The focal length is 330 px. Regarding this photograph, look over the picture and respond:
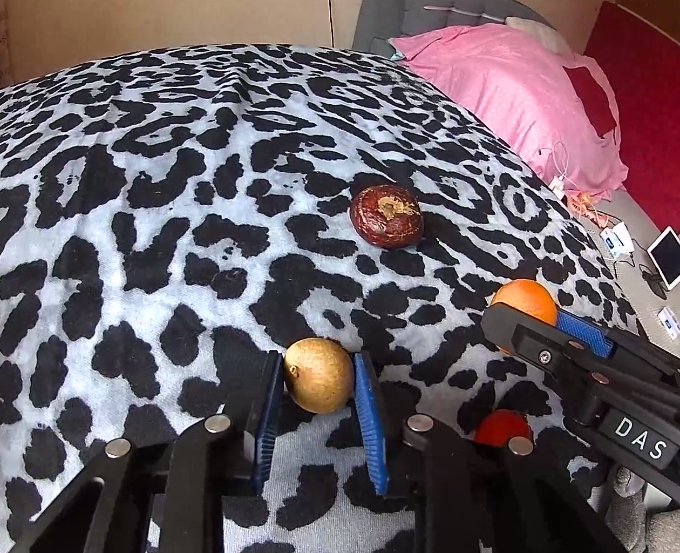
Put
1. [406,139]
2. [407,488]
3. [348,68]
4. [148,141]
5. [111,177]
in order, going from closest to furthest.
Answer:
[407,488], [111,177], [148,141], [406,139], [348,68]

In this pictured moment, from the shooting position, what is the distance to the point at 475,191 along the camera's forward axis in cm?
25.6

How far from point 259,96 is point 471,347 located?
26.9cm

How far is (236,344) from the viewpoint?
0.134 metres

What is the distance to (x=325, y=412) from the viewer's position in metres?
0.117

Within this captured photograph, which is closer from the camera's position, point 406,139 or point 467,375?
point 467,375

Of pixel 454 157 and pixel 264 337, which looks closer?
pixel 264 337

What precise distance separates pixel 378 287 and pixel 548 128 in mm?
1119

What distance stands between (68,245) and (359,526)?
0.638ft

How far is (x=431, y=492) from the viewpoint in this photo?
55 millimetres

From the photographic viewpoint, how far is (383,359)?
14.8 centimetres

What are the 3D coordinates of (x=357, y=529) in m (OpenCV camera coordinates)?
(0.008, 0.097, 0.100)

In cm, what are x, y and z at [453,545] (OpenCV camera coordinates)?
(2.1, 4.6, 4.1)

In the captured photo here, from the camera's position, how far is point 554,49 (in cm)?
133.6

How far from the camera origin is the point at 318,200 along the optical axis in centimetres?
19.8

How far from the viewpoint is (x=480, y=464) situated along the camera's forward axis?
0.067 metres

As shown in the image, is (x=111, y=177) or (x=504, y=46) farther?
(x=504, y=46)

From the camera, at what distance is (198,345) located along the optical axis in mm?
129

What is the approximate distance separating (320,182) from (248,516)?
0.188m

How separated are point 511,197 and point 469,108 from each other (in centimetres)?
98.7

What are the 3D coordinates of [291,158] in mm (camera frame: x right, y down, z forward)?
(-33, -81, 216)

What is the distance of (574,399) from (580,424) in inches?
0.43

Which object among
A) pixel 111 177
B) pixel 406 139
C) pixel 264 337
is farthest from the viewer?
pixel 406 139
